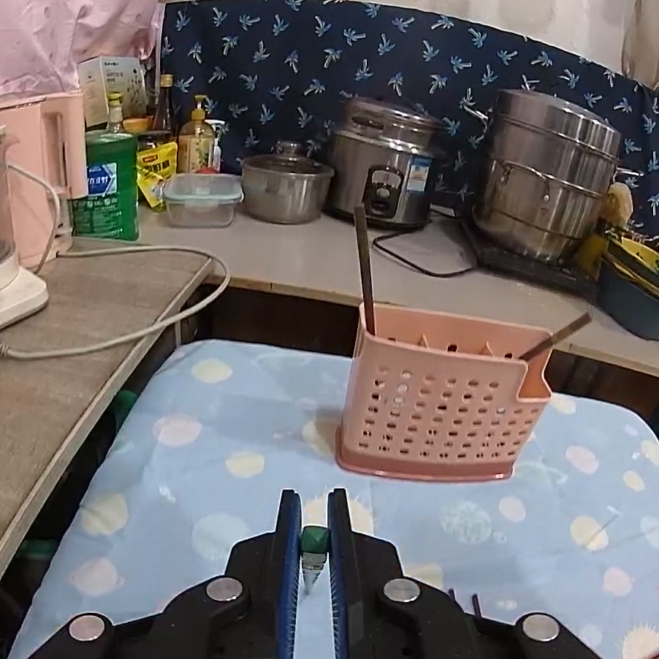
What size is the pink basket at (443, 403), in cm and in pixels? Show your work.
Physical span: about 15.7 cm
Edge pixels: (434, 480), (459, 316)
Span in the image = sqrt((459 - 434)^2 + (480 - 316)^2) = 166 px
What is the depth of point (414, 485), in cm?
41.3
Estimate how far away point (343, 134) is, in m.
0.803
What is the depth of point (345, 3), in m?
0.790
